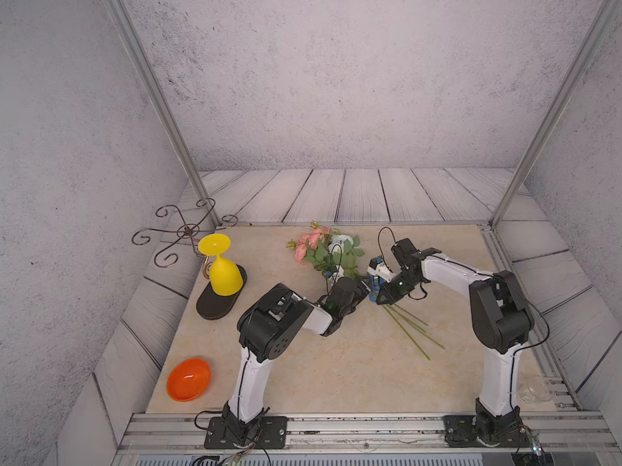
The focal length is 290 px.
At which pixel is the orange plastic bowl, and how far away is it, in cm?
(188, 379), 81.7 cm
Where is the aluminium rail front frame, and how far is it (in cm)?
(563, 433), 75.5 cm
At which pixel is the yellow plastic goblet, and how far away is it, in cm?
(226, 281), 78.3 cm
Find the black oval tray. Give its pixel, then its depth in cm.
(208, 304), 97.3 cm
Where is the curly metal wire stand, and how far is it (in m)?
(205, 206), 1.176 m
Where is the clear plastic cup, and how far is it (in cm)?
(538, 388), 81.2 cm
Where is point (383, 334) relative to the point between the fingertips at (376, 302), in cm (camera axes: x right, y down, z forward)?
1.9, 9.9, -1.3
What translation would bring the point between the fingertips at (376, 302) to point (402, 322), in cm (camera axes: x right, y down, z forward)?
7.3, 5.0, -5.2
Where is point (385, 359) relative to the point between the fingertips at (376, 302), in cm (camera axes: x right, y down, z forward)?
1.8, 15.4, -7.5
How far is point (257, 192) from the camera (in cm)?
116.1
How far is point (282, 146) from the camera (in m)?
1.015
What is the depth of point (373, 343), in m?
0.908
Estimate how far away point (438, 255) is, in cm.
72.3
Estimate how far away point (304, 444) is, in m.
0.736
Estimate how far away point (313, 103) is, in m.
0.908
